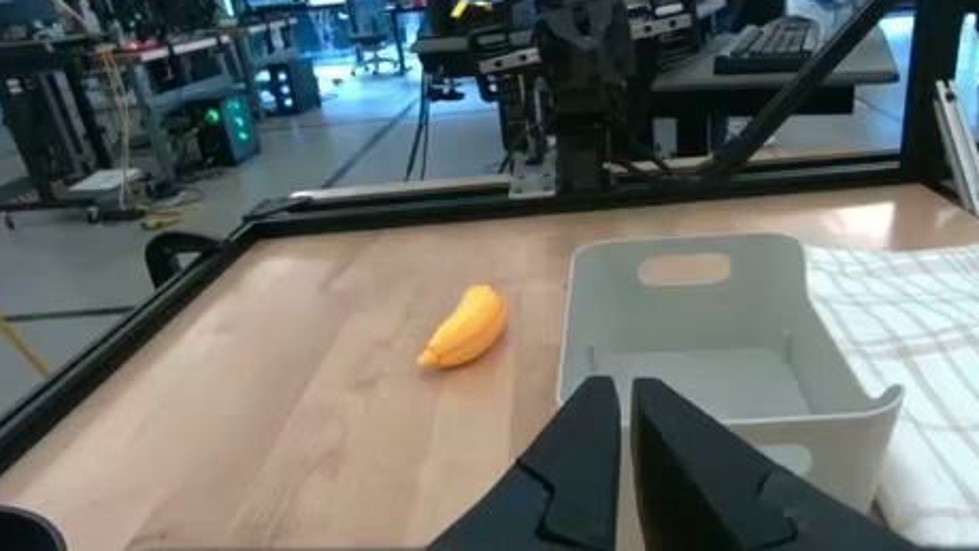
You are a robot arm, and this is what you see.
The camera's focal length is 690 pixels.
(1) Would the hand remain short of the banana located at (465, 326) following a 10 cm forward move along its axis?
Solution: yes
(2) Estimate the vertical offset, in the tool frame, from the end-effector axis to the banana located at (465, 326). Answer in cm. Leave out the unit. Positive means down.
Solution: 12.5
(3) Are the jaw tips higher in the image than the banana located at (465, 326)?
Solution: no
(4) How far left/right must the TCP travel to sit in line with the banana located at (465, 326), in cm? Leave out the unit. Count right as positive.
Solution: -7.9
